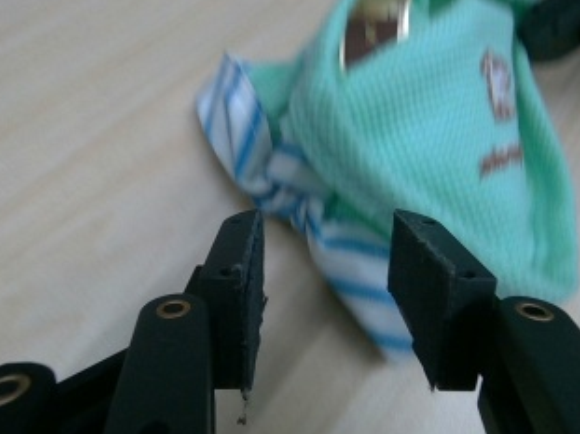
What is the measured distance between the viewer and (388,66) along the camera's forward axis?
0.414ft

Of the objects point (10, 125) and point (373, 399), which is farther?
point (10, 125)

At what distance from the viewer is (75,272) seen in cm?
14.6

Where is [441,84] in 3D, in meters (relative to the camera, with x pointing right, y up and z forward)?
(0.049, 0.043, 0.131)

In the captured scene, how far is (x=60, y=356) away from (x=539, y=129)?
0.191 metres

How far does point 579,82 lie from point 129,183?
0.225 meters

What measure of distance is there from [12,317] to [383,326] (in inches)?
4.94

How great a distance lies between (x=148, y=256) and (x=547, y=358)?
5.10 inches

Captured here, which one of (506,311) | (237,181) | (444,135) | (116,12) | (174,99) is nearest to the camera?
(506,311)

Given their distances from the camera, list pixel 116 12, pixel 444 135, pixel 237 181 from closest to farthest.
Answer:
1. pixel 444 135
2. pixel 237 181
3. pixel 116 12

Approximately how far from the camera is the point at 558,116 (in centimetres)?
19.5

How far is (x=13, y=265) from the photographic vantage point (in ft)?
0.477

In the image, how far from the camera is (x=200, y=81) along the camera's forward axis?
0.189 m

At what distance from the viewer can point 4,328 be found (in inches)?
5.36

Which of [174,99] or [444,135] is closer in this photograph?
[444,135]

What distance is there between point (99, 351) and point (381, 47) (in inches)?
5.34

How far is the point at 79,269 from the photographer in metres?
0.146

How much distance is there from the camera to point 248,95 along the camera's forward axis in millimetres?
157

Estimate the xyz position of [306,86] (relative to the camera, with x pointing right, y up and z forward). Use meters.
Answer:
(0.005, 0.041, 0.127)

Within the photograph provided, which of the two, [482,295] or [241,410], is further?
[241,410]

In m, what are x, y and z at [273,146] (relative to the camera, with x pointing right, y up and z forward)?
(-0.006, 0.026, 0.151)

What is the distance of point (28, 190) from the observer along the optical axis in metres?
0.158

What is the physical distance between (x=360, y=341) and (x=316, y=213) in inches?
1.89
